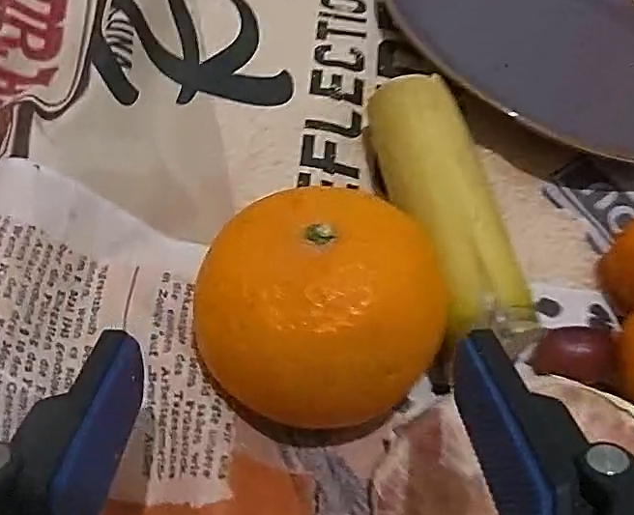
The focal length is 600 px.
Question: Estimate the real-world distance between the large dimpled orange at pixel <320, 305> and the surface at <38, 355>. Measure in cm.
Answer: Just about 8.0 centimeters.

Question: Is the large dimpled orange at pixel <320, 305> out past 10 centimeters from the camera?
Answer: Yes.

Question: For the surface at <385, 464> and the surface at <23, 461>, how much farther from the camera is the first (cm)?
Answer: About 7.1 centimeters further away.

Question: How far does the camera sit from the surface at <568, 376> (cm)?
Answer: The camera is 17.8 centimeters from the surface at <568, 376>.

